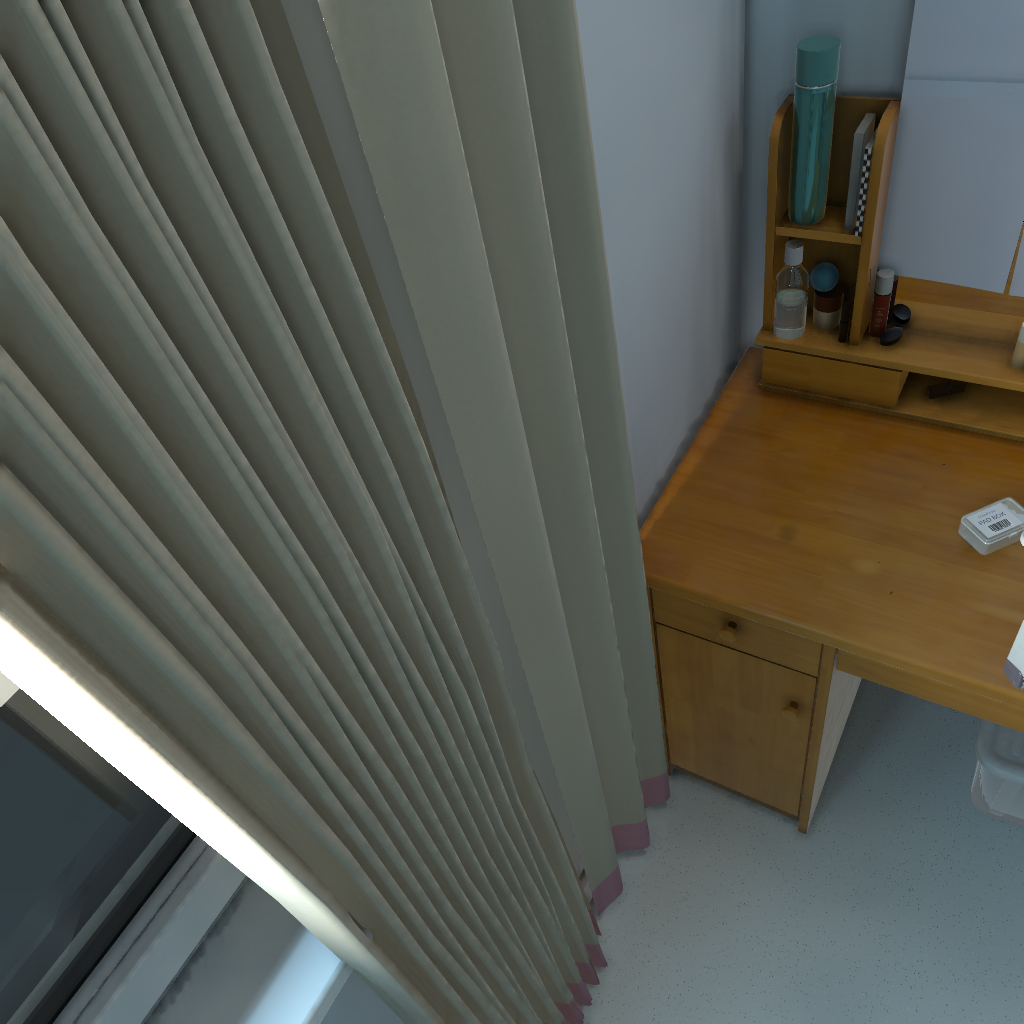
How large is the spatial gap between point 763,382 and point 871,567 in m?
0.427

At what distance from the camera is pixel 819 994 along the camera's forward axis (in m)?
1.549

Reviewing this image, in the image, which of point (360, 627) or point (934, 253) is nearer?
point (360, 627)

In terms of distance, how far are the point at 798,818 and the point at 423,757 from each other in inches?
48.65

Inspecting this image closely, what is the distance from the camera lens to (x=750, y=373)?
157.0 centimetres

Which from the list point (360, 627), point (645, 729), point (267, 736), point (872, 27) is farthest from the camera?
point (645, 729)

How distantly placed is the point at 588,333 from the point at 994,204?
2.280 ft

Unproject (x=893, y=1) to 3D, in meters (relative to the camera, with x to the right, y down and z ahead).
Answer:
(0.498, -0.666, 1.129)

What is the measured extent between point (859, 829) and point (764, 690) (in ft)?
1.723

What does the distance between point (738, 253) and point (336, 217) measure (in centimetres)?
107.8

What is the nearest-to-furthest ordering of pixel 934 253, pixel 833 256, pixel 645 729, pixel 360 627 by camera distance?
pixel 360 627 → pixel 934 253 → pixel 833 256 → pixel 645 729

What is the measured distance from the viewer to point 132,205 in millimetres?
405

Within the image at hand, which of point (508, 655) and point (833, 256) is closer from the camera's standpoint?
point (508, 655)

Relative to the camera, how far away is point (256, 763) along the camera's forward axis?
0.579 meters

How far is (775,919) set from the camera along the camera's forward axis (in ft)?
5.394

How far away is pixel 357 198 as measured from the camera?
0.661 m

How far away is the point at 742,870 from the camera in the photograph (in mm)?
1714

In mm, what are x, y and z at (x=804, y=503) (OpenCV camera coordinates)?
(454, -13, 1345)

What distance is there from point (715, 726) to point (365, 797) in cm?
102.3

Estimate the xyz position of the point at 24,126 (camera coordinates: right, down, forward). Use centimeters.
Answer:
(-19.9, -15.8, 35.4)

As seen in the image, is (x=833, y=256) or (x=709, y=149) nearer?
(x=709, y=149)

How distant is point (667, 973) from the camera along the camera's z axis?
5.301 ft

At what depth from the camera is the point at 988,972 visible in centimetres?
152.5
